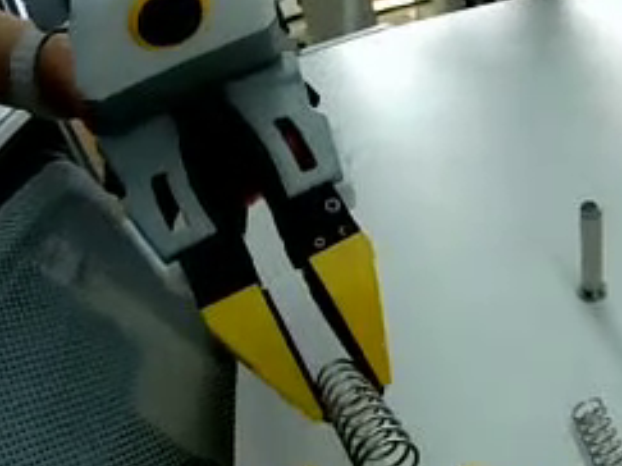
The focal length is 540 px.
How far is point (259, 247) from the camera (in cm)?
40.4
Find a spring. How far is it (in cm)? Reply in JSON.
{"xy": [380, 449], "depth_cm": 13.0}
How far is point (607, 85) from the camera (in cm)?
47.5
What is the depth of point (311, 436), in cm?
25.3
